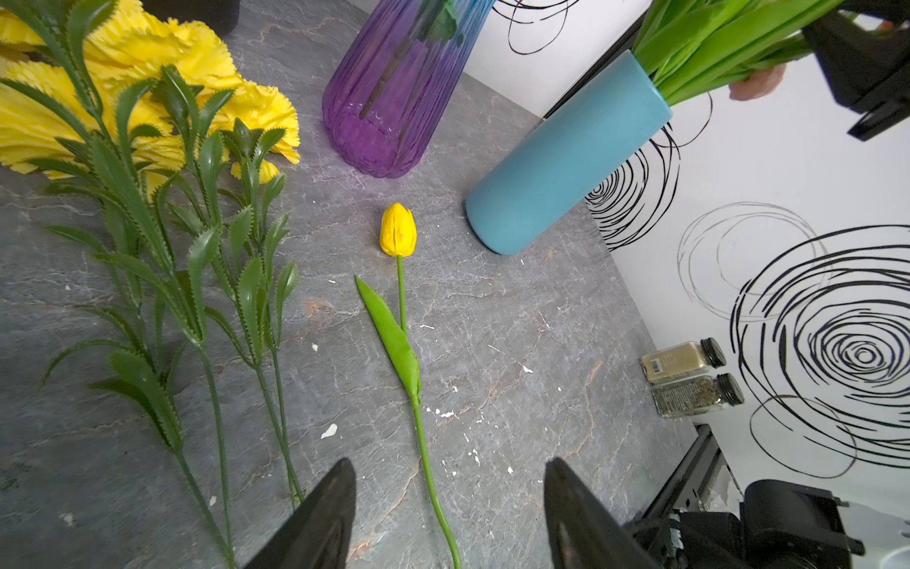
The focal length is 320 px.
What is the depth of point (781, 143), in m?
0.536
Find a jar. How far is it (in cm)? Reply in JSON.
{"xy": [690, 358], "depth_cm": 48.9}
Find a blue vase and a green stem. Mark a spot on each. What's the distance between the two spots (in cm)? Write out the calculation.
Blue vase: pixel (583, 143), depth ~ 30.2 cm
Green stem: pixel (415, 404), depth ~ 24.6 cm
Gap in the image plane ~ 26.2 cm
Depth gap = 30.2 - 24.6 = 5.6 cm
Straight-line distance = sqrt(gap in the image plane**2 + depth gap**2) = sqrt(26.2**2 + 5.6**2) = 26.8 cm
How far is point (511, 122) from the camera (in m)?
0.641
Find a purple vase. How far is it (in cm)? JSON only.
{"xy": [396, 76], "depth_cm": 26.2}
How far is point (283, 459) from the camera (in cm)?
18.9
